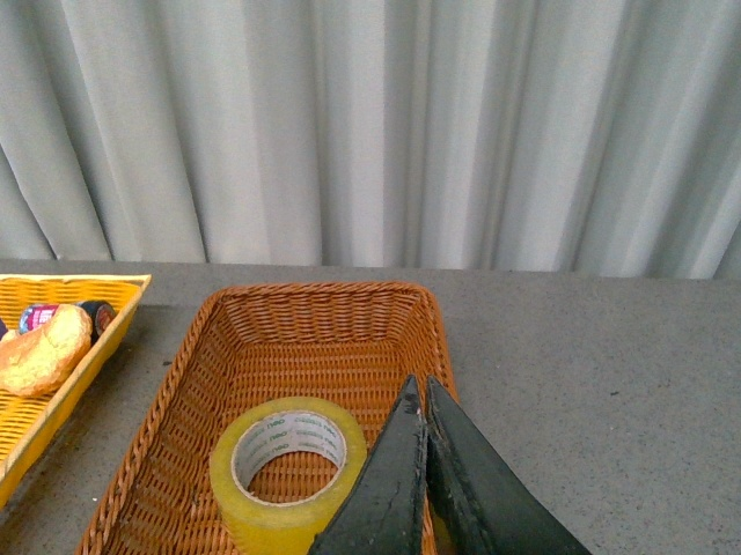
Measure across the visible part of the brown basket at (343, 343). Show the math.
Physical size ≈ 34.1 cm
Edge pixels: (92, 519), (418, 285)
Size in pixels = √((418 − 92)² + (519 − 285)²) = 401 px
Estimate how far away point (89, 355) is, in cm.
41.7
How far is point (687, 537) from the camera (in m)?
0.337
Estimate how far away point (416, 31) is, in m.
0.535
